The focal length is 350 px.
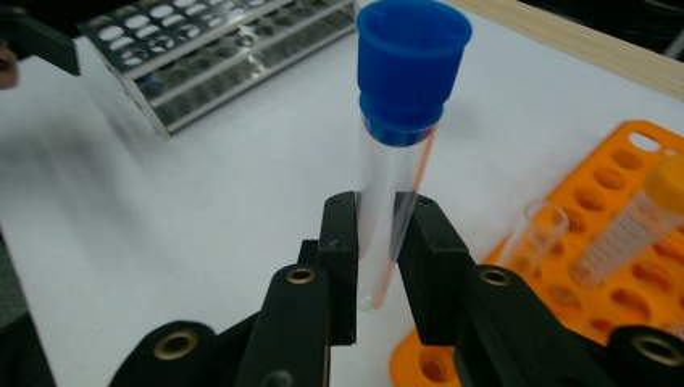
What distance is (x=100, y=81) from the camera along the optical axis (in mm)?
380

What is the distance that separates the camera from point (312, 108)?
0.334m

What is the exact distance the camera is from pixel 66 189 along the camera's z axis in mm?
299

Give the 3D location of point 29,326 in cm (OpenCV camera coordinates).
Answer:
(-31.3, 13.4, 35.0)

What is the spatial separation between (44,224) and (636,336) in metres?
0.364

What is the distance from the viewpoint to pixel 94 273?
0.253 meters

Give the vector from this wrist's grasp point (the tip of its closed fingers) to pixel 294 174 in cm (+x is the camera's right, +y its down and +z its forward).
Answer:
(-4.8, -2.2, 17.9)

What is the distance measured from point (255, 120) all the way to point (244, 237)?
0.124 m

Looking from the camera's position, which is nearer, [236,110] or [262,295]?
[262,295]

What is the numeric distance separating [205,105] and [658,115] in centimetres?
40.3

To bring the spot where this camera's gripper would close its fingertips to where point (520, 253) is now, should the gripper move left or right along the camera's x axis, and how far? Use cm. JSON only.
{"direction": "right", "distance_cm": 8.7}

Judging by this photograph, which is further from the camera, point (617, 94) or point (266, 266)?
point (617, 94)

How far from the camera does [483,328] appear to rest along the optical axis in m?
0.058

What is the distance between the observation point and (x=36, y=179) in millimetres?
307

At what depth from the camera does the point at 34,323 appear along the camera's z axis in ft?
0.772

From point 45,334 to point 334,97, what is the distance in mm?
288

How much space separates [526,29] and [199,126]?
393mm

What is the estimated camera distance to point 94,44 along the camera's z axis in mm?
289

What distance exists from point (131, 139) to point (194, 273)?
0.163 metres

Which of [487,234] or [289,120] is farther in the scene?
[289,120]

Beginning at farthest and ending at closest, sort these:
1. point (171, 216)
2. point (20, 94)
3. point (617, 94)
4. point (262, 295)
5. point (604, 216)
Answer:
point (20, 94) > point (617, 94) > point (171, 216) > point (262, 295) > point (604, 216)

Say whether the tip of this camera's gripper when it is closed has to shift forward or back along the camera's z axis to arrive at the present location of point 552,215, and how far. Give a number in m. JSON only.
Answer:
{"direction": "forward", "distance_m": 0.087}

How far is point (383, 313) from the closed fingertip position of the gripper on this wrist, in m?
0.132

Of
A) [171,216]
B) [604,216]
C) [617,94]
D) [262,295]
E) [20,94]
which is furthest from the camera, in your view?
[20,94]

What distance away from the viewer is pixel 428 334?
7.7cm

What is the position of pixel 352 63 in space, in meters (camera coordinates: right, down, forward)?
(0.011, -0.137, 0.370)

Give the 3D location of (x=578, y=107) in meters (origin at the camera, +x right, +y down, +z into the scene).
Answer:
(0.212, -0.077, 0.312)
